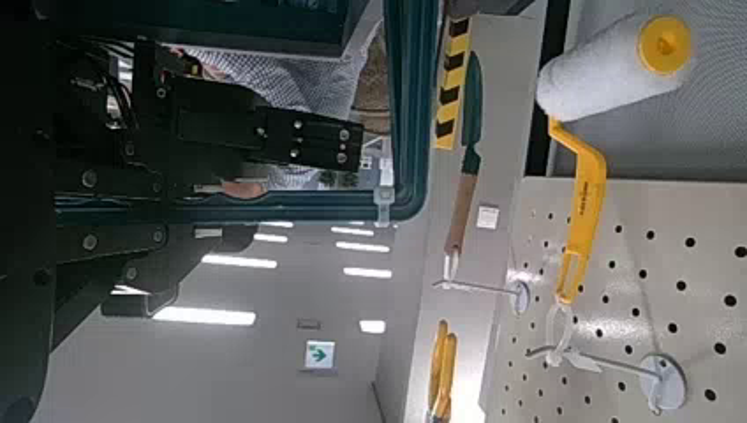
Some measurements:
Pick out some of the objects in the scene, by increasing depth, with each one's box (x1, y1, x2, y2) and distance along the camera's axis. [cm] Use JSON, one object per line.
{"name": "yellow paint roller", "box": [537, 14, 692, 305], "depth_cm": 17.7}
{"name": "yellow handle tool", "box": [548, 118, 606, 305], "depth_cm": 22.7}
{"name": "metal pegboard hook", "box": [525, 344, 687, 416], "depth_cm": 25.1}
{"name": "metal pegboard hook", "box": [433, 250, 530, 315], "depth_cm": 42.2}
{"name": "green exit sign", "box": [305, 340, 335, 370], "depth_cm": 342.5}

